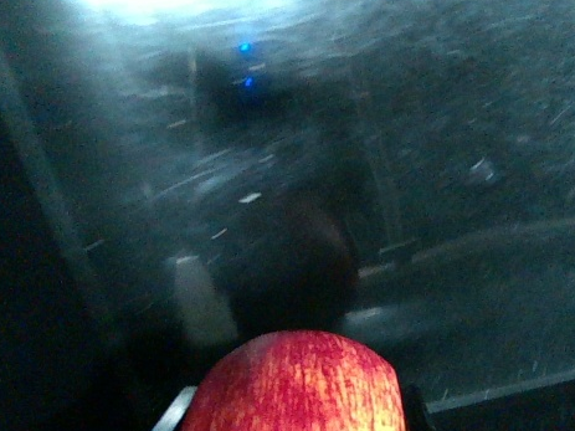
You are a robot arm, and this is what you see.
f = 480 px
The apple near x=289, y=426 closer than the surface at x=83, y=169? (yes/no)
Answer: yes
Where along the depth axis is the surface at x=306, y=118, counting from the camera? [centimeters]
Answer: about 16.0 centimeters
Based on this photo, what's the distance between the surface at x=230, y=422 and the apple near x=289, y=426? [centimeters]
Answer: about 1.5 centimeters
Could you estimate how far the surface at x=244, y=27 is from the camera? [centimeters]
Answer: about 14.9 centimeters
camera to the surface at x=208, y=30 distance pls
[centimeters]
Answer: about 14.9 centimeters
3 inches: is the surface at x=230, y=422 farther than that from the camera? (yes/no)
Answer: yes
